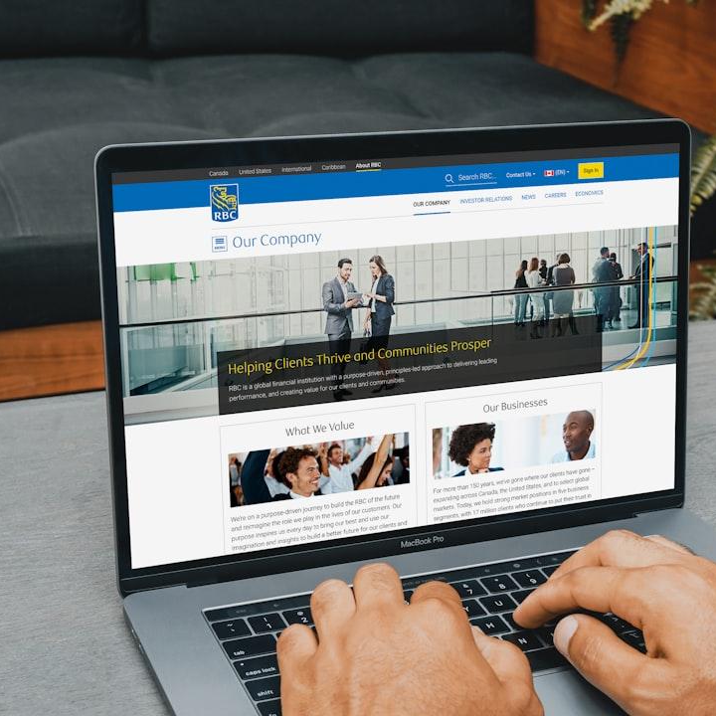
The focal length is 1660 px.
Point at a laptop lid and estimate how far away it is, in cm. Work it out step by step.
Location: (389, 339)
Opposite edges: (109, 391), (685, 287)
Size in pixels = √((685 - 109)² + (391 - 287)²) = 585 px
Physical size ≈ 33.5 cm
Depth = focal length × physical size / size in pixels = 1660 × 33.5 / 585 = 95.1 cm
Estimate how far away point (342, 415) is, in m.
0.948
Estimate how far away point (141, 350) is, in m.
0.910
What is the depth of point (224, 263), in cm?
92.1
